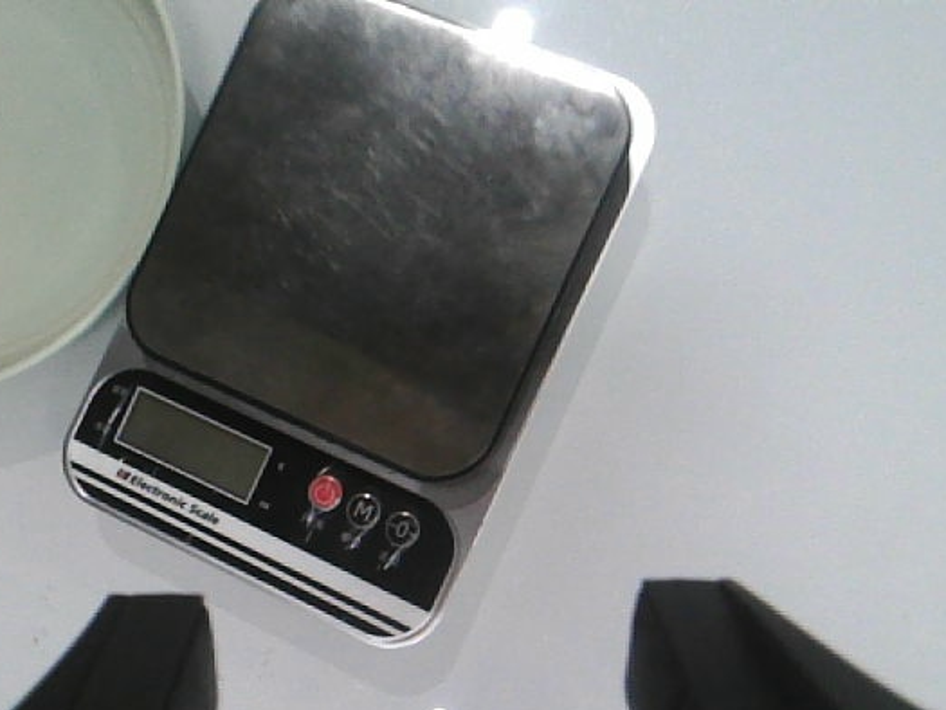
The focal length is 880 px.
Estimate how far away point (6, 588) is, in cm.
33.5
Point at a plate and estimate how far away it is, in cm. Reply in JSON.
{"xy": [51, 100], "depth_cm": 35.1}
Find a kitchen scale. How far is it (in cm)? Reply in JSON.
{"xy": [359, 283], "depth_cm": 29.0}
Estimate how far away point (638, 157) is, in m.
0.295
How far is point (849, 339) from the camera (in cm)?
30.2
